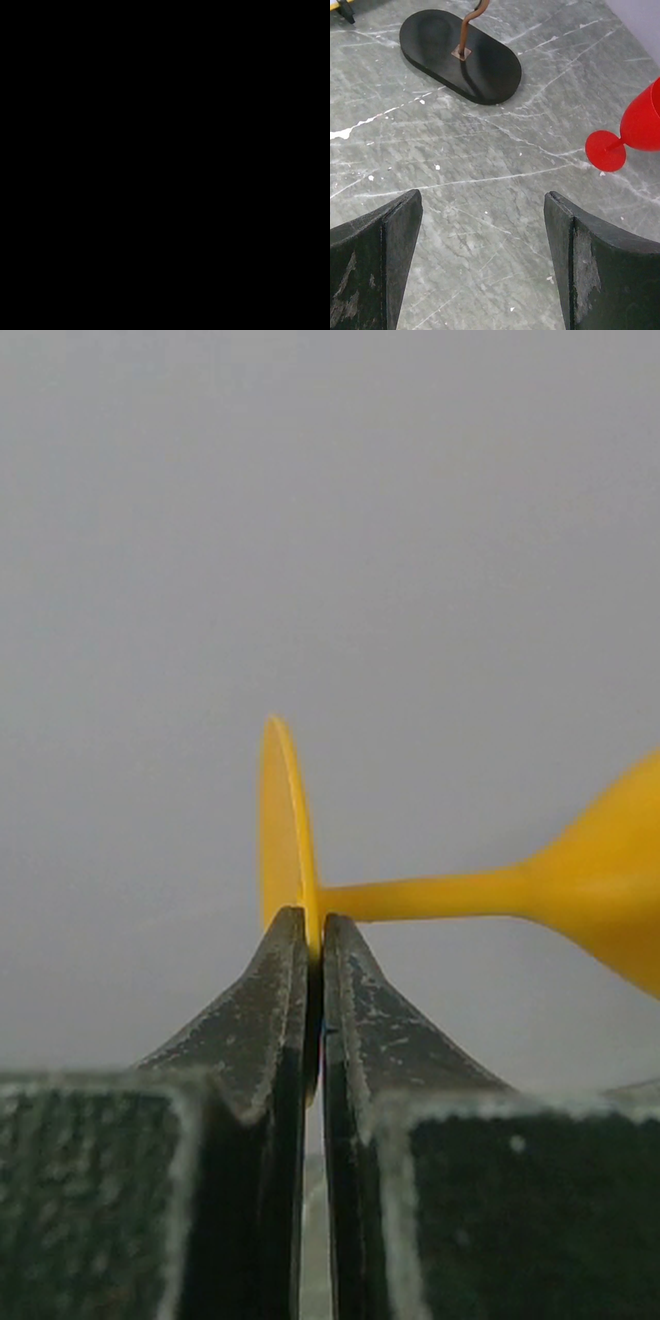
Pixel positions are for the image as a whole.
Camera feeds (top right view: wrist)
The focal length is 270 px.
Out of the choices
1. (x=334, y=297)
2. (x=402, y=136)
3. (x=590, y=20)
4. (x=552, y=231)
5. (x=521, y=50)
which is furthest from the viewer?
(x=590, y=20)

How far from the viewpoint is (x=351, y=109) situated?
0.407 metres

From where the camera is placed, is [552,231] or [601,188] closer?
[552,231]

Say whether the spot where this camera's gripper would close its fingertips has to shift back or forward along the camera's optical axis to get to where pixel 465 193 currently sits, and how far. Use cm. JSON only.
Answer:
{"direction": "forward", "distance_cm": 25.0}

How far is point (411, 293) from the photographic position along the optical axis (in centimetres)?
34.9

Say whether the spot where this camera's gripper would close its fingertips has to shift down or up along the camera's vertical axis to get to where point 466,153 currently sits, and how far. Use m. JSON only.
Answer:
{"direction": "up", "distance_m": 0.034}

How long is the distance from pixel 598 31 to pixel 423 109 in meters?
0.385

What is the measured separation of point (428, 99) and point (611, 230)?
1.293ft

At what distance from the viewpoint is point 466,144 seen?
42.2 cm

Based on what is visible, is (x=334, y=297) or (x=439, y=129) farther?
(x=439, y=129)

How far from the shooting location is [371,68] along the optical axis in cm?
43.3

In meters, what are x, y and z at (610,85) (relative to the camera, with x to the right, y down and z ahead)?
(0.217, -0.149, 0.505)

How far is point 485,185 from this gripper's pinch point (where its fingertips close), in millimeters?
259

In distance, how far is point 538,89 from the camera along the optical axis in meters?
0.475

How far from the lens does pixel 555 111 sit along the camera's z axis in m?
0.467

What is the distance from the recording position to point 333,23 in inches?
17.51

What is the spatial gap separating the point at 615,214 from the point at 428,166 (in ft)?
0.990

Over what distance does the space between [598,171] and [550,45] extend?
0.254 metres

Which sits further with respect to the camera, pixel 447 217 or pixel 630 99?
pixel 630 99

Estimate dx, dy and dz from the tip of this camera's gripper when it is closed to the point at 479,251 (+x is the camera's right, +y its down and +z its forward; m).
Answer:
(-0.018, 0.105, 0.229)

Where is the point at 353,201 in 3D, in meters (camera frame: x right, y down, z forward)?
(-0.196, 0.051, 0.370)

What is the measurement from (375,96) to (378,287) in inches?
15.34

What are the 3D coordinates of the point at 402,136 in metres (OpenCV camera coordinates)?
(-0.139, -0.042, 0.408)

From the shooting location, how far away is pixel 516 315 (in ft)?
1.189

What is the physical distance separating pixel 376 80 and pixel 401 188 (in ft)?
0.602

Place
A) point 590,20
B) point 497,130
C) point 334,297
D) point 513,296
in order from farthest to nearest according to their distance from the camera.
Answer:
point 590,20
point 497,130
point 513,296
point 334,297

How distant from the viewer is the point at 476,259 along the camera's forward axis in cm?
37.5
